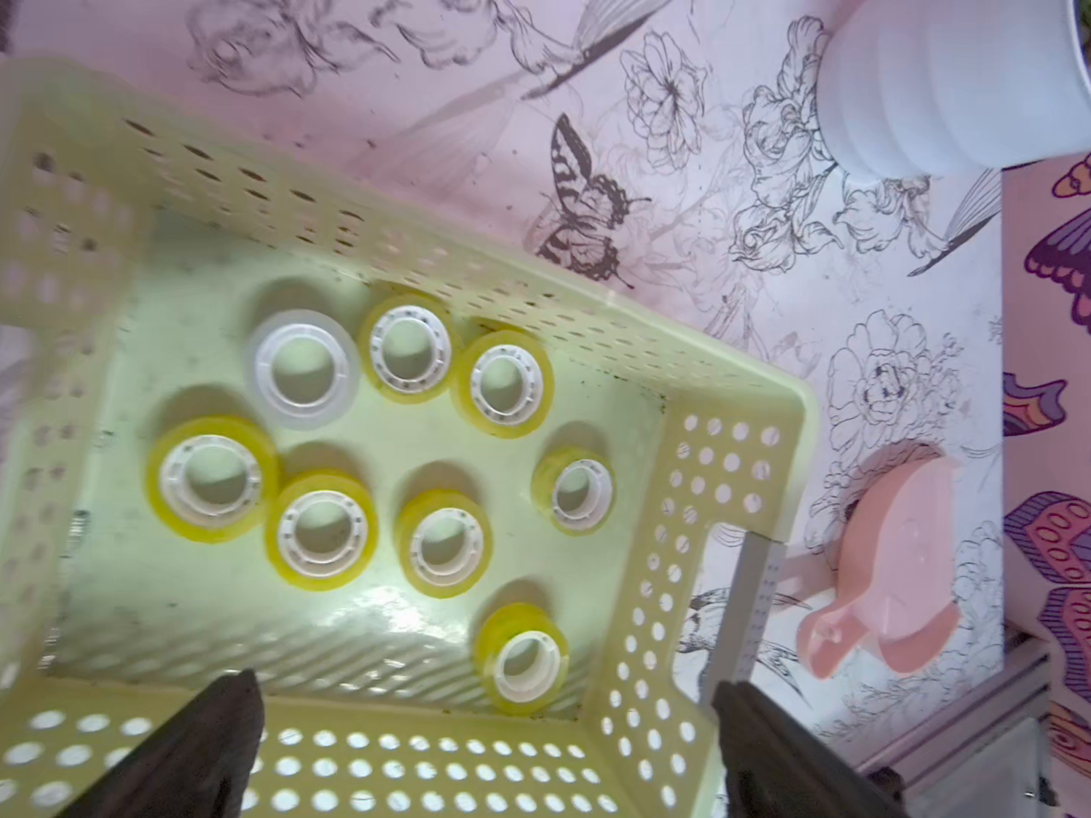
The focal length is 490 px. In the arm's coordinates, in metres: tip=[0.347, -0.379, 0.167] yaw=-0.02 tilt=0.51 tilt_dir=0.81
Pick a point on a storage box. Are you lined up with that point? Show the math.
Storage box: at (341, 765)
Going straight down, the gripper lands at: (383, 513)
Offset right in the picture ≈ -0.024 m
Offset up in the picture ≈ -0.101 m
Picture right, in the arm's axes = (cos(yaw), sin(yaw)) = (cos(-0.02), sin(-0.02)) = (1.000, -0.020)
Picture up, in the arm's axes = (-sin(yaw), cos(yaw)) = (0.020, 1.000)
Move = offset right × picture right + offset up × picture up = -0.024 × (1.000, -0.020) + (-0.101) × (0.020, 1.000) = (-0.026, -0.101) m
Target = tip + move = (0.347, -0.379) + (-0.026, -0.101) = (0.321, -0.480) m
Distance to move = √((-0.026)² + (-0.101)²) = 0.104 m
Lined up (within 0.02 m)? 0.104 ≥ 0.02, so no
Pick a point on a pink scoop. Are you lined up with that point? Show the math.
Pink scoop: at (893, 559)
Going straight down, the gripper lands at: (383, 513)
Offset right in the picture ≈ 0.357 m
Offset up in the picture ≈ -0.064 m
Picture right, in the arm's axes = (cos(yaw), sin(yaw)) = (cos(-0.02), sin(-0.02)) = (1.000, -0.020)
Picture up, in the arm's axes = (-sin(yaw), cos(yaw)) = (0.020, 1.000)
Move = offset right × picture right + offset up × picture up = 0.357 × (1.000, -0.020) + (-0.064) × (0.020, 1.000) = (0.356, -0.071) m
Target = tip + move = (0.347, -0.379) + (0.356, -0.071) = (0.703, -0.450) m
Distance to move = √(0.356² + (-0.071)²) = 0.363 m
Lined up (within 0.02 m)? 0.363 ≥ 0.02, so no
